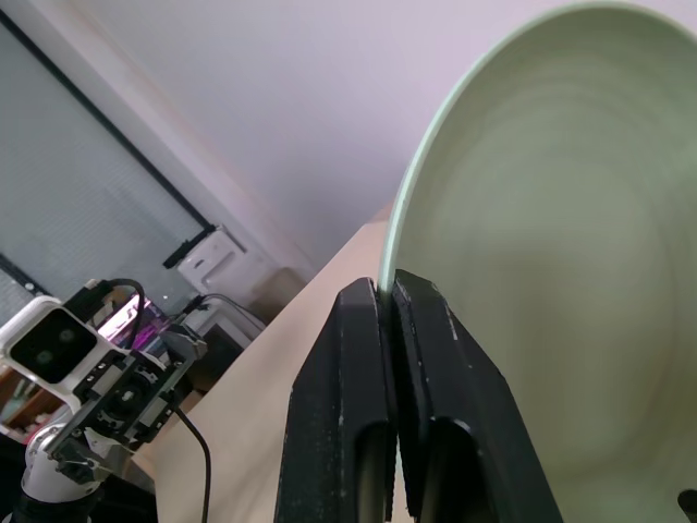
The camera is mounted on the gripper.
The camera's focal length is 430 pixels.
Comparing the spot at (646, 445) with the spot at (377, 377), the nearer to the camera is the spot at (377, 377).
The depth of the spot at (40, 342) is 26.0cm.
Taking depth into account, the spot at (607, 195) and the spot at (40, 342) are 30.8cm apart.
